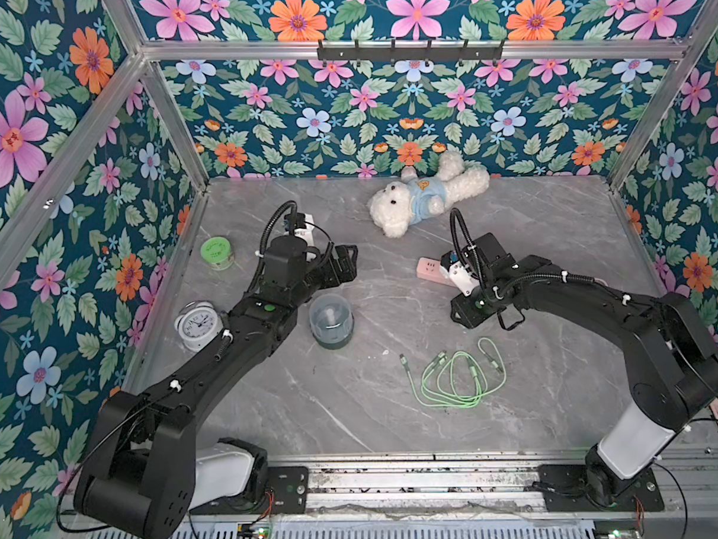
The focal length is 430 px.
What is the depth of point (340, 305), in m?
0.889
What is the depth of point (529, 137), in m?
1.166
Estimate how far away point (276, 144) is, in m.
1.174
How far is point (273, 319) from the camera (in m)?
0.614
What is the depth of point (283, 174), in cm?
125.0
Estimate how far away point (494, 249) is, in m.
0.752
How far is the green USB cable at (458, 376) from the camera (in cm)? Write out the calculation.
True size: about 20.0 cm
Edge pixels: (409, 386), (507, 367)
Size in pixels = sqrt((507 - 409)^2 + (386 - 367)^2) = 100 px
Distance from the camera = focal length * true size / size in pixels = 430 * 20.0 / 100 = 86.0 cm
